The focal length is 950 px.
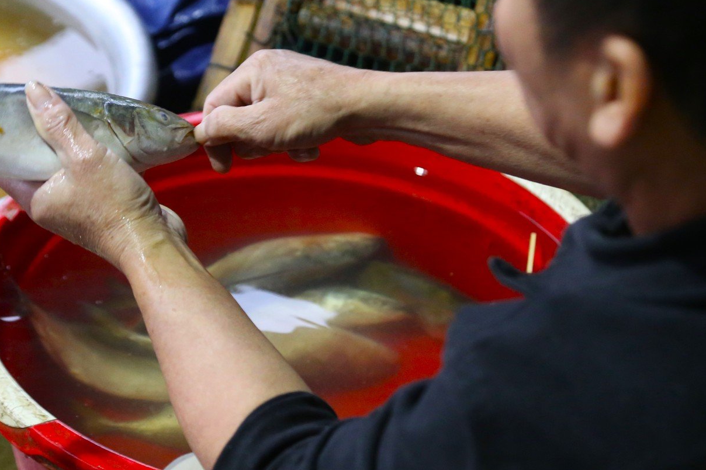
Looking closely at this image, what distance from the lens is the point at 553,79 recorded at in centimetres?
97

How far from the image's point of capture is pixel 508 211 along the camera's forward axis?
251 cm

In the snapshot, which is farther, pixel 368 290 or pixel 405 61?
pixel 405 61

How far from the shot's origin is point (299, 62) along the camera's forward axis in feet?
6.36

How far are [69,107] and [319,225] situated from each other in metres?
1.14

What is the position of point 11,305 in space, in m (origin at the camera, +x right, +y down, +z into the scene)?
(-0.79, 0.16, 2.15)

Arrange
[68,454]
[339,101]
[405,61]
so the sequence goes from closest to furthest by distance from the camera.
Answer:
1. [68,454]
2. [339,101]
3. [405,61]

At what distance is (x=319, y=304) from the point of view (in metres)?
2.60

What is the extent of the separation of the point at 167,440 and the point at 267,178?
0.92 metres

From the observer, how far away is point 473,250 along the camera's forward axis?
2.65 m

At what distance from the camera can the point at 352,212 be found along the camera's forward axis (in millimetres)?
2814

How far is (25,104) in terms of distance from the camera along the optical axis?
70.5 inches

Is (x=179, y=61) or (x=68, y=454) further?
(x=179, y=61)

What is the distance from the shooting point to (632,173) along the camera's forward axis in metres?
0.99

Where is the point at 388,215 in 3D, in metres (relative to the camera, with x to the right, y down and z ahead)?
(0.10, -0.06, 2.79)

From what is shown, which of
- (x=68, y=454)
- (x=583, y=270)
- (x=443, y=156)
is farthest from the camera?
(x=443, y=156)

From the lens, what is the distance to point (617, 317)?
0.93 metres

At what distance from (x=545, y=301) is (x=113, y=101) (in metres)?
1.17

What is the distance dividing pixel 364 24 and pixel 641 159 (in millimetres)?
2399

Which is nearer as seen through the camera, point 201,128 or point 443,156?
point 201,128

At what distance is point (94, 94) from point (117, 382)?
76 cm

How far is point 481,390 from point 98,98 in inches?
46.8

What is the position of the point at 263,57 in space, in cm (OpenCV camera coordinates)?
(-19, -37, 196)
